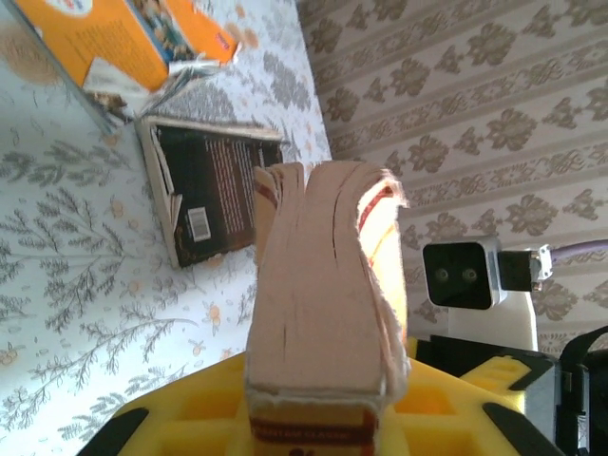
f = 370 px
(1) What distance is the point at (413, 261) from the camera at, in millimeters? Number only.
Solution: 692
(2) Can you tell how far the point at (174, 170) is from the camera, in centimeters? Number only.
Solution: 35.1
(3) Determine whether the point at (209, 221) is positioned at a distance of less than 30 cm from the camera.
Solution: No.
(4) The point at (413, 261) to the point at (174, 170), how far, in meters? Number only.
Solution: 0.486
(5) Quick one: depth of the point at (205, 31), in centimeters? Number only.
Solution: 42.8
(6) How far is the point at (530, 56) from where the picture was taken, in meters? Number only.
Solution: 0.564
